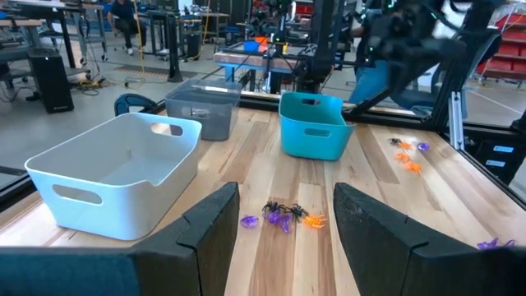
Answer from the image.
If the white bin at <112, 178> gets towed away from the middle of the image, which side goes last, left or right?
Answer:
right
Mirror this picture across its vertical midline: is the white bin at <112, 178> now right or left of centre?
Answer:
right
